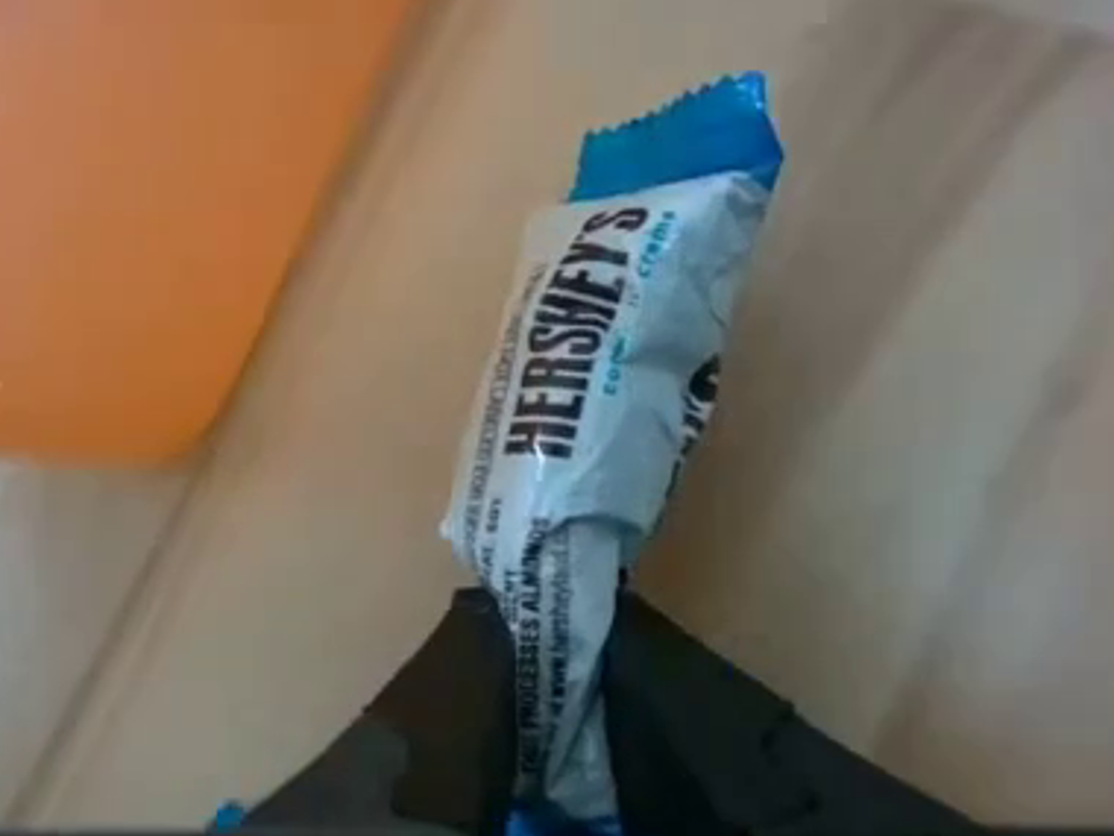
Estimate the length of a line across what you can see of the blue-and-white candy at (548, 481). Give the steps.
True span ≈ 2.2 cm
Endpoints: (463, 462), (663, 509)
Span in pixels = √((663 − 463)² + (509 − 462)²) = 205 px
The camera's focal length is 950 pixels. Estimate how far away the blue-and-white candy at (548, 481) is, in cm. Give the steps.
Distance from the camera = focal length × true span ÷ span in pixels = 950 × 2.2 ÷ 205 = 10.2 cm
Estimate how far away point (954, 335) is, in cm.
11.8
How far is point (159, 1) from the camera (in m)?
0.167
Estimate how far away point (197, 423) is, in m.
0.147
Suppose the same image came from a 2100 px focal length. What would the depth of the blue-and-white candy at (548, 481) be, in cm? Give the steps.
Distance from the camera = focal length × true span ÷ span in pixels = 2100 × 2.2 ÷ 205 = 22.5 cm
